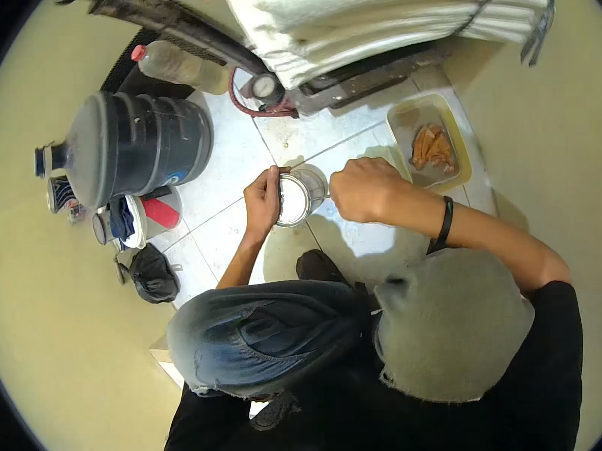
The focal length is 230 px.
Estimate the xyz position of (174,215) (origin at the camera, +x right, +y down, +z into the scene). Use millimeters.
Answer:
(-432, -32, 705)

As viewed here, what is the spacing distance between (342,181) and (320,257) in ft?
1.039

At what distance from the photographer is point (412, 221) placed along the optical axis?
0.228 metres

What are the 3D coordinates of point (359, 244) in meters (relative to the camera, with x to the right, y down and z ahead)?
(0.148, 0.048, 0.568)

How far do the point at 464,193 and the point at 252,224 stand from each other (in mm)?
495

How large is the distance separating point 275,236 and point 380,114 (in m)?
0.414

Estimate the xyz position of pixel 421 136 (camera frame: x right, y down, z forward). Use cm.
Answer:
(24.8, -18.6, 40.8)

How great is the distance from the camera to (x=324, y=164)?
0.533 m

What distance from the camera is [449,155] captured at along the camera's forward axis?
1.306 feet

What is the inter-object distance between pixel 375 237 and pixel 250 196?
0.314 metres

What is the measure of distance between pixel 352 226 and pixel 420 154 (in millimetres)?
240

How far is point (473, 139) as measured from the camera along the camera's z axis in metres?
0.403

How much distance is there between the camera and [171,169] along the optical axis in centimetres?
50.9

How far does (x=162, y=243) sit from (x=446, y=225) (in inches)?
37.51

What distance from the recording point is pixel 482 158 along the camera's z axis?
406 millimetres

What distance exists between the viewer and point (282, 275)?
68.3cm

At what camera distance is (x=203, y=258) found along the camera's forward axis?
75.6 cm

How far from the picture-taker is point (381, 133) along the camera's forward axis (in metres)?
0.474
